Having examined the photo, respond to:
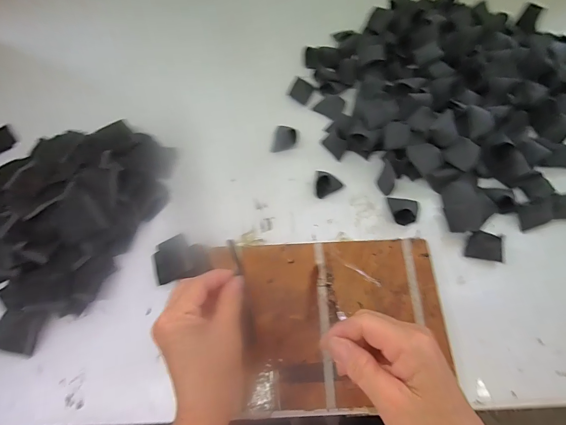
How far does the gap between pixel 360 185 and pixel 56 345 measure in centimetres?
42.5

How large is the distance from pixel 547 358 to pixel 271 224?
34.6 centimetres

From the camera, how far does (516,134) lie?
40.3cm

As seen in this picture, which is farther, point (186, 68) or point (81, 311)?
point (186, 68)

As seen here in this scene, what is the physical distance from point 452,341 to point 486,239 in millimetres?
129

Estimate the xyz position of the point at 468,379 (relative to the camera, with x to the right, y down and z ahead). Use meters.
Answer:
(0.204, 0.183, 0.333)

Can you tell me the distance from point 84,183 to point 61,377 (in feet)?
0.74

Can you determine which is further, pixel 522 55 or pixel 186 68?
pixel 186 68

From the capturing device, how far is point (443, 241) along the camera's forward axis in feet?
1.27

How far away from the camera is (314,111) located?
0.48 m

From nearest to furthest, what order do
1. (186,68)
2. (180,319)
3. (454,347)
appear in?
(180,319)
(454,347)
(186,68)

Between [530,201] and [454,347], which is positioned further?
[530,201]

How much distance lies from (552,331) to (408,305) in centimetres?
16.5

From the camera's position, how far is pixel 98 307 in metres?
0.37

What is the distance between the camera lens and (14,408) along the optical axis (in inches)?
12.83

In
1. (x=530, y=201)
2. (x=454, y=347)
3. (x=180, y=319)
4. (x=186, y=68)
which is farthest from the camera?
(x=186, y=68)

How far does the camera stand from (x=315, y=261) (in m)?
0.37

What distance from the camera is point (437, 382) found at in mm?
184

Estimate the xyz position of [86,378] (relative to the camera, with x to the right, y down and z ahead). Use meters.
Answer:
(-0.222, 0.188, 0.344)

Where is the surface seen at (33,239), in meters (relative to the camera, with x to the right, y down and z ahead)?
(-0.287, 0.031, 0.350)

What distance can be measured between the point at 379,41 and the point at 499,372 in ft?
1.52

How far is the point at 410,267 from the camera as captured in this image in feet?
1.20

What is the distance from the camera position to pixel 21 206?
0.38 metres
